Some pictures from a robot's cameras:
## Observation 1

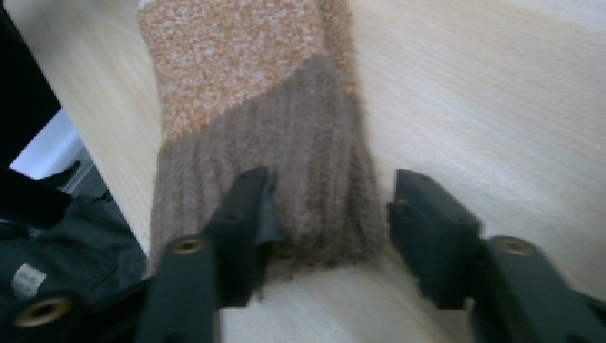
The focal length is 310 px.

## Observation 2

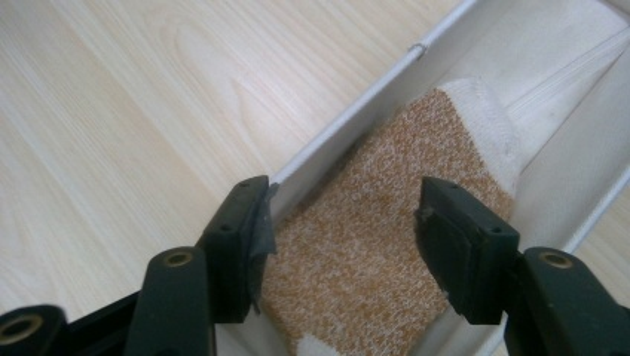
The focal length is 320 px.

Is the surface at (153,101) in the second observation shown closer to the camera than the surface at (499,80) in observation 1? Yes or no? no
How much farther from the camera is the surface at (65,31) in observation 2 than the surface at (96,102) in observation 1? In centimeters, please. 4.5
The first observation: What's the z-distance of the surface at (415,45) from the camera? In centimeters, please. 13.8
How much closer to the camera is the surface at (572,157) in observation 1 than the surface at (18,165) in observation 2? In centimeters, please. 14.2
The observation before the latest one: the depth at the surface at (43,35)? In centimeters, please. 29.5
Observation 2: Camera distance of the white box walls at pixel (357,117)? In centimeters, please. 15.4
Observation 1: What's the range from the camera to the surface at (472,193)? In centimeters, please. 11.0
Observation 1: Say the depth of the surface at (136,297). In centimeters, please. 6.2
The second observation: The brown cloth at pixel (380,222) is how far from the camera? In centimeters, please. 17.3
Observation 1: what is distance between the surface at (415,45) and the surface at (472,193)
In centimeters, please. 7.0
